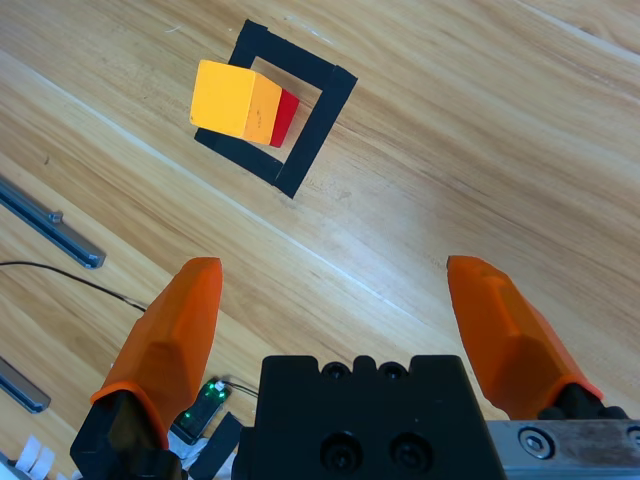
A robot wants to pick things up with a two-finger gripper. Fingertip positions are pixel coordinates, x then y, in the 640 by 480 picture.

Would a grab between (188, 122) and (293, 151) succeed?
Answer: Yes

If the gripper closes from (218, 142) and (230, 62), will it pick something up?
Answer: Yes

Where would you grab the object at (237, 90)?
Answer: [[237, 163], [252, 50]]

